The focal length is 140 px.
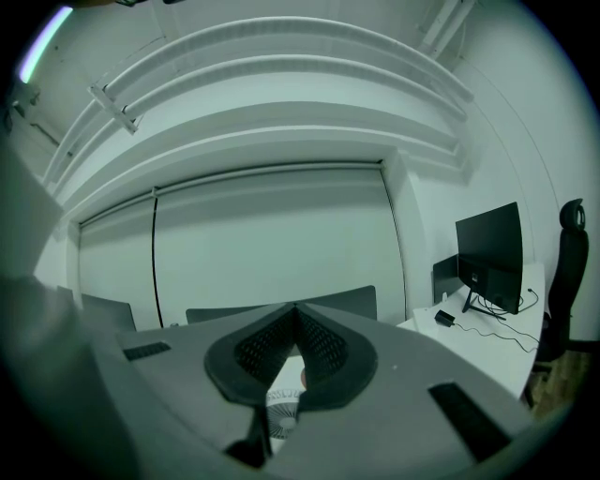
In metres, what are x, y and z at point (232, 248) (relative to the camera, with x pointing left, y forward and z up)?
(0.386, 0.753, -0.070)

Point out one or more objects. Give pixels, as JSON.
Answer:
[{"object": "fan", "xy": [280, 409]}]

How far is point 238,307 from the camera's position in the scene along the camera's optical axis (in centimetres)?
47.5

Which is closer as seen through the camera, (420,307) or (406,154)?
(420,307)

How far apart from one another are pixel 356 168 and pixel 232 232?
3.044ft

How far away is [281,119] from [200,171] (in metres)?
0.609

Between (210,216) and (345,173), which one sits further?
(345,173)

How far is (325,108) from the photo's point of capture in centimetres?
66.4

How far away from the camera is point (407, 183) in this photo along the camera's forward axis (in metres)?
0.733

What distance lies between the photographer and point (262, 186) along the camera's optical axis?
0.832 meters

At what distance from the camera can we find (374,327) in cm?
6.5

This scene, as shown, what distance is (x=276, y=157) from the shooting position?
791mm

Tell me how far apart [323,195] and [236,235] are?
576 millimetres

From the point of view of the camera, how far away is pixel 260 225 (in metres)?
0.789

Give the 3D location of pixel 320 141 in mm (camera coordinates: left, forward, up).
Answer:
(-111, 705, 538)

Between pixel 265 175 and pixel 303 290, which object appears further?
pixel 265 175

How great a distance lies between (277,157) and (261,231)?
462 millimetres

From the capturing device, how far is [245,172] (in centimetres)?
81.1
